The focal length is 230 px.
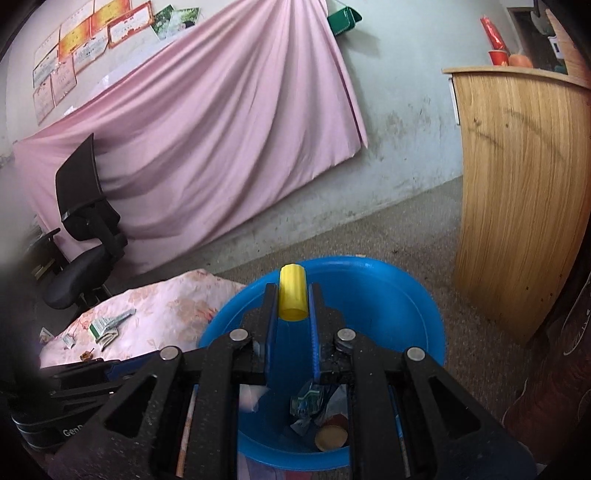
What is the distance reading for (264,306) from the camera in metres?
0.10

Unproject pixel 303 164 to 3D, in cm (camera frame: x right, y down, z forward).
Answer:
(5.4, -32.3, 100.6)

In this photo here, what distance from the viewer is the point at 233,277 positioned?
45.37 inches

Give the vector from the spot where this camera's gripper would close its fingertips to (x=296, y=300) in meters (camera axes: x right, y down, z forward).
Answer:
(0.001, -0.004, -0.021)

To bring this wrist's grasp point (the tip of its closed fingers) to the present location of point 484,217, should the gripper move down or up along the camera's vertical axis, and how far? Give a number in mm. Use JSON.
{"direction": "up", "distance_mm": 84}

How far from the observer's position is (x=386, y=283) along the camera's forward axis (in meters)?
0.25

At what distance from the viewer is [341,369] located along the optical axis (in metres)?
0.07

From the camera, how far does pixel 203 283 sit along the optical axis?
0.34m

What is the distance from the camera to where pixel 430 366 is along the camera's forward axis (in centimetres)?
5.5

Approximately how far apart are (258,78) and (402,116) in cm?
83.2

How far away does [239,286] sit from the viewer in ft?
1.21

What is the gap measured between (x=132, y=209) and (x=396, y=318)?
1127 mm

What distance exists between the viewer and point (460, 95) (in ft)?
1.15

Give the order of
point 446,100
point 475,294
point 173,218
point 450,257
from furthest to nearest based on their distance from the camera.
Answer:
1. point 446,100
2. point 173,218
3. point 450,257
4. point 475,294

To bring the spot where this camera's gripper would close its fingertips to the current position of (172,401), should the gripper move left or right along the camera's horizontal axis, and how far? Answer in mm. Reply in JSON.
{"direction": "left", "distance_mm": 36}

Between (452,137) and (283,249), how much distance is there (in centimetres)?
141.1

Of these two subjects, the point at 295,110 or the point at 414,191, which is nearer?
the point at 295,110

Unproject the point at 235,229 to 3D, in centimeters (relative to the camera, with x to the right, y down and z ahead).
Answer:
(-28.7, -2.7, 113.7)

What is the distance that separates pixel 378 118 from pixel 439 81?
25.28 inches

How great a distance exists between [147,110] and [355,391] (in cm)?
111.7

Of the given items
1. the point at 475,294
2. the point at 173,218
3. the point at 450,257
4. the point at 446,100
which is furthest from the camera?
the point at 446,100

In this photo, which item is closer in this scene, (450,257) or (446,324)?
(446,324)

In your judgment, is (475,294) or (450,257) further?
(450,257)

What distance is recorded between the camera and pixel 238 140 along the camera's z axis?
91.0 centimetres

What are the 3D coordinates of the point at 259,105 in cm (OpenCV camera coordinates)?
(-14.0, -55.9, 85.9)

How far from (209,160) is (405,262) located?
95.1 centimetres

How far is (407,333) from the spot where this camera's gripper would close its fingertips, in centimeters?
16.8
